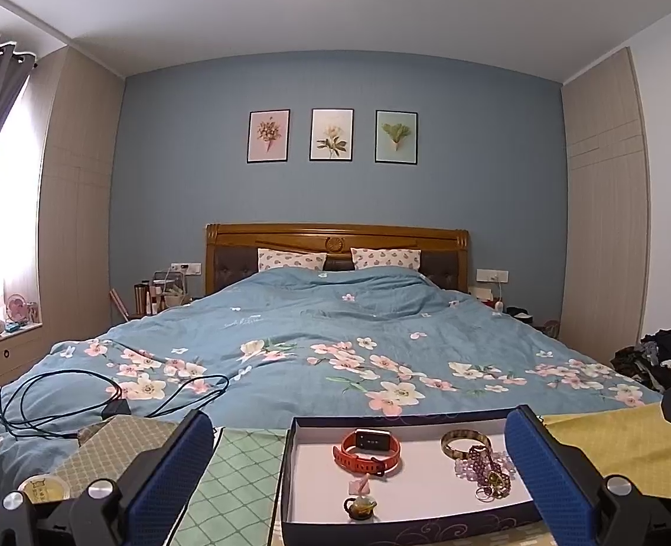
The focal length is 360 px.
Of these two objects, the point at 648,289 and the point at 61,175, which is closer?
the point at 648,289

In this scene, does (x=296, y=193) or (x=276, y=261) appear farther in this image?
(x=296, y=193)

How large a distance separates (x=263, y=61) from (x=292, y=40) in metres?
0.296

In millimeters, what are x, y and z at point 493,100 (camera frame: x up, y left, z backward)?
(1346, -1168, -2367)

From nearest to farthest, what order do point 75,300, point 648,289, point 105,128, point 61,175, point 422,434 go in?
point 422,434 < point 648,289 < point 61,175 < point 75,300 < point 105,128

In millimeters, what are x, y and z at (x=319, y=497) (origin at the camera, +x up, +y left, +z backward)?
(-208, 18, -294)

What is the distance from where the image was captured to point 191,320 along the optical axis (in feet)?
4.209

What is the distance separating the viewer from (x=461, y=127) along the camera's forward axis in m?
2.394

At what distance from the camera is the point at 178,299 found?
2415 mm

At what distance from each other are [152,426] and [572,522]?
0.474 m

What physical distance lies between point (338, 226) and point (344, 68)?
1.215m

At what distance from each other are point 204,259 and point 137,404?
198.1 centimetres

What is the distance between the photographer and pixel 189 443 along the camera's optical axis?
3.58 inches

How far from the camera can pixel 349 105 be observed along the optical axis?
2.419 m

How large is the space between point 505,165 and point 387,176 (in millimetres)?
890

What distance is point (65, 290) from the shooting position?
79.84 inches

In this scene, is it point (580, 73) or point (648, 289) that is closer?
point (648, 289)

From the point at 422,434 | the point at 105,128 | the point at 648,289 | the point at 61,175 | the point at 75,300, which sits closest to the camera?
the point at 422,434

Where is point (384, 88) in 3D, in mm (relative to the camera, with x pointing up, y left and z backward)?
(1353, -337, -2400)

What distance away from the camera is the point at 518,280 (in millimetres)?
2452

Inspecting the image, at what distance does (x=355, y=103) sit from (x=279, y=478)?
253.9 centimetres

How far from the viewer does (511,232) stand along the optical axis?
2430 mm

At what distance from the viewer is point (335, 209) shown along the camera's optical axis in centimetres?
246.9
